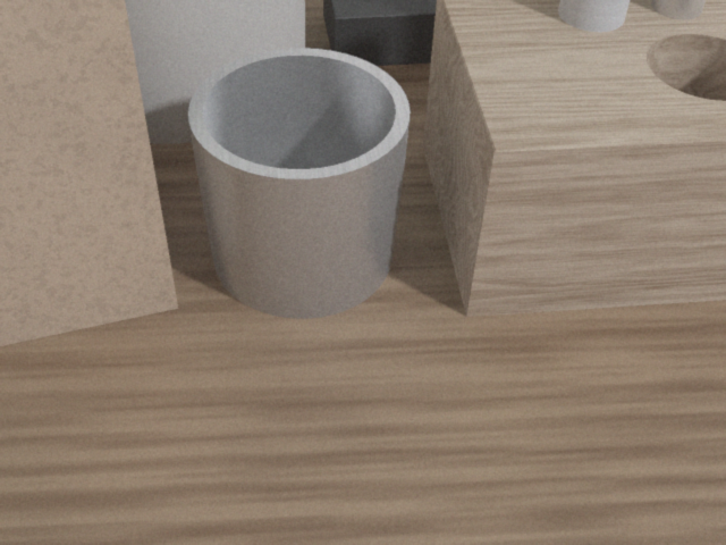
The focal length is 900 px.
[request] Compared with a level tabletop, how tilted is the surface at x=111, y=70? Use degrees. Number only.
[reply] 90
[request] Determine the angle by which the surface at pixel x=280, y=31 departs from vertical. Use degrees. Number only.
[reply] 0
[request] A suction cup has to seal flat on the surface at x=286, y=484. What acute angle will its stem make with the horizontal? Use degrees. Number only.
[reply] 90
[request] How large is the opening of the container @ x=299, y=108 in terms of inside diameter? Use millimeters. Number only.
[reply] 63
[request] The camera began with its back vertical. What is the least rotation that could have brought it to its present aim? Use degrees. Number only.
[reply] 46
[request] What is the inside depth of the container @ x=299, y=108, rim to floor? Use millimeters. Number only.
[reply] 63
